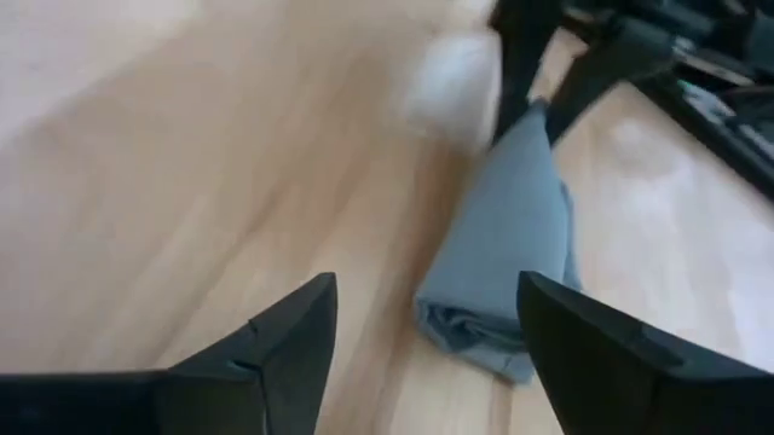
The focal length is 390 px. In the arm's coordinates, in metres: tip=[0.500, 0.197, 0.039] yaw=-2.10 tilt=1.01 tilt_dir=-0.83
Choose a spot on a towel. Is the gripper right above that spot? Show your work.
Towel: at (514, 230)
Going straight down, the gripper lands at: (366, 331)
Offset right in the picture ≈ 0.053 m
Offset up in the picture ≈ 0.042 m
Picture right, in the arm's axes = (cos(yaw), sin(yaw)) = (cos(-2.10), sin(-2.10)) = (-0.505, -0.863)
Picture up, in the arm's axes = (-sin(yaw), cos(yaw)) = (0.863, -0.505)
Move = offset right * picture right + offset up * picture up = 0.053 * (-0.505, -0.863) + 0.042 * (0.863, -0.505) = (0.009, -0.067) m
Target = tip + move = (0.500, 0.197) + (0.009, -0.067) = (0.509, 0.130) m
Distance to move = sqrt(0.009^2 + (-0.067)^2) = 0.068 m
Lined up (within 0.02 m)? 0.068 >= 0.02, so no
